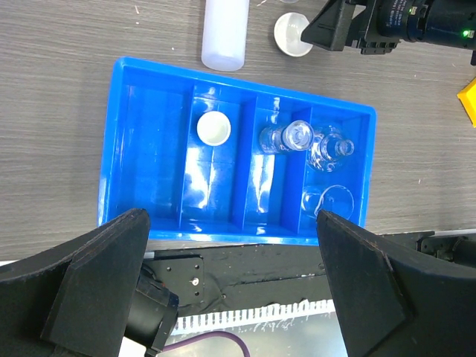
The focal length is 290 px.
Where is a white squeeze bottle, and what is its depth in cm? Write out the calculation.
Location: (224, 44)
Endpoints: (203, 33), (245, 36)
Span in the image = sqrt((245 - 203)^2 + (36 - 33)^2) = 42 px
Physical span: about 5.7 cm
Distance = focal length * physical span / span in the image = 290 * 5.7 / 42 = 39.4 cm
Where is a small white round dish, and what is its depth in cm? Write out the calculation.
Location: (213, 126)
Endpoints: (214, 111), (214, 145)
Span in the image = 145 - 111 = 34 px
Physical span: about 4.5 cm
Distance = focal length * physical span / span in the image = 290 * 4.5 / 34 = 38.4 cm
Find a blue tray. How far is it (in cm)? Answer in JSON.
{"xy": [228, 193], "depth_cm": 43.7}
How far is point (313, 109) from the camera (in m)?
0.409
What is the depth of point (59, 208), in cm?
38.0
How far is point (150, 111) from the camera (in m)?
0.401
